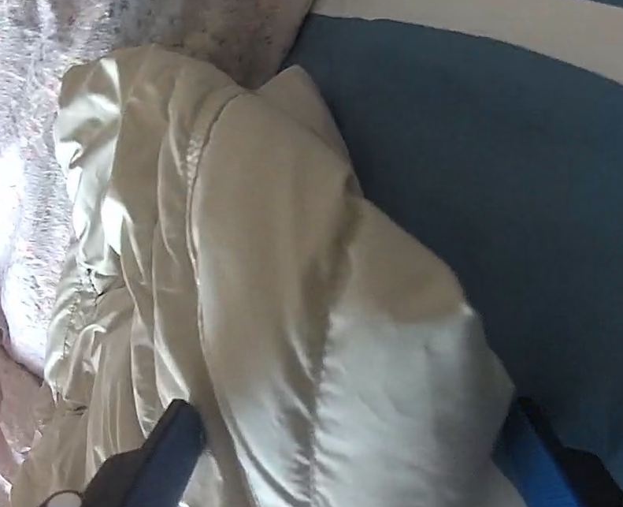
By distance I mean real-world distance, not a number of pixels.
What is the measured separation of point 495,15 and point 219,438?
15.9 cm

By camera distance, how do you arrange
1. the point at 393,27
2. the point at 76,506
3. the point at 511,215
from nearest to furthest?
the point at 76,506 → the point at 511,215 → the point at 393,27

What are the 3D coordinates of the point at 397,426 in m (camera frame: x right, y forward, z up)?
(0.015, 0.080, -0.030)

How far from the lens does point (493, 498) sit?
4.31 inches

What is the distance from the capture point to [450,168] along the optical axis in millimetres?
150

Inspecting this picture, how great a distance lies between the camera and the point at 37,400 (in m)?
0.371

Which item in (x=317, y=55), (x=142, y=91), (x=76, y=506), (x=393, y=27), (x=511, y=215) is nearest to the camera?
(x=76, y=506)

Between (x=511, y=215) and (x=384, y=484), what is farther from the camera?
(x=511, y=215)

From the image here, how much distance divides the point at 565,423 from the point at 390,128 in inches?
4.85

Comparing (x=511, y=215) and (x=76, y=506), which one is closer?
(x=76, y=506)

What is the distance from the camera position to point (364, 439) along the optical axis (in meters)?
0.082

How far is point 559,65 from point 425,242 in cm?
7.1

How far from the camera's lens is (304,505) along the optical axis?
0.088 metres

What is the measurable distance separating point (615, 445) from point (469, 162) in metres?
0.094

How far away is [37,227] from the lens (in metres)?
0.281

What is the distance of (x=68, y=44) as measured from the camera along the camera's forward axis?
0.731 feet

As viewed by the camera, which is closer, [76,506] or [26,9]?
[76,506]

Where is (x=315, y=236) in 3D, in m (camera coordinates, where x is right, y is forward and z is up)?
(0.001, 0.098, 0.003)

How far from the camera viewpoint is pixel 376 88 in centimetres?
19.3

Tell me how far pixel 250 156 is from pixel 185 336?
0.046 meters

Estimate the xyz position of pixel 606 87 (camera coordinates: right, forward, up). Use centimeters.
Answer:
(7.8, 10.8, 4.7)

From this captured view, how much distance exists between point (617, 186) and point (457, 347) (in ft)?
0.215

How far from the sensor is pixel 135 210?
136 millimetres
